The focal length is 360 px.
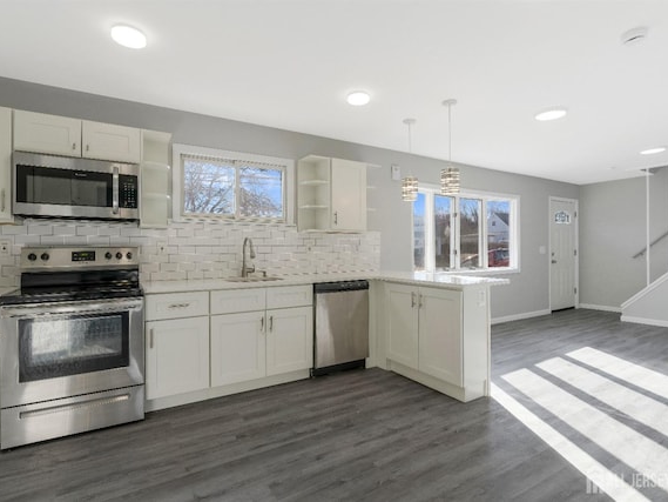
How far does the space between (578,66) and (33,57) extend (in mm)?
3778

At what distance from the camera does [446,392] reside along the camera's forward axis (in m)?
3.04

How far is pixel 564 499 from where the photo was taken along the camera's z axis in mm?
1778

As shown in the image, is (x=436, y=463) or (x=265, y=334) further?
(x=265, y=334)

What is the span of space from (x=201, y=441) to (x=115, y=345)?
3.01 ft

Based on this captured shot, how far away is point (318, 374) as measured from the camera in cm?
346

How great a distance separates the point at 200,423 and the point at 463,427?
1830mm

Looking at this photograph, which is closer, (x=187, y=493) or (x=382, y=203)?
(x=187, y=493)

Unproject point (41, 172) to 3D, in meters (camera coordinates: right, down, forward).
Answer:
(-2.08, -0.56, 2.59)

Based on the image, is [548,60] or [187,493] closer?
[187,493]

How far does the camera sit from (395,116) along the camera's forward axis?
3570 mm

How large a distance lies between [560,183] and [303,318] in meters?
6.18

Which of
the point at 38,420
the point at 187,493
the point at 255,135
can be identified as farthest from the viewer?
the point at 255,135

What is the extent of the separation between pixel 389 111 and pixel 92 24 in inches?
91.3

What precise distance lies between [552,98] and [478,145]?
1.45 meters

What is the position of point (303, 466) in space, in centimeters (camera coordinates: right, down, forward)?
(-17, 122, 207)

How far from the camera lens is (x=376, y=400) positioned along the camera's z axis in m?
2.94

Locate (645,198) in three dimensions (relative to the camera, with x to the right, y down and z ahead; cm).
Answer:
(551, -94, 645)

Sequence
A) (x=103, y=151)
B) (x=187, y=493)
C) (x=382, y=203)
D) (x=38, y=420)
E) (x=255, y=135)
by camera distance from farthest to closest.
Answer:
(x=382, y=203), (x=255, y=135), (x=103, y=151), (x=38, y=420), (x=187, y=493)

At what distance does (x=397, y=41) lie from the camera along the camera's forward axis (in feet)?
7.43

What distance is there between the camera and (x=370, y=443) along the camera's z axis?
7.51ft

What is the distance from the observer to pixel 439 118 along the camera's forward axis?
359cm

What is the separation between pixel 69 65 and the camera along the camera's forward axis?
2.59 metres
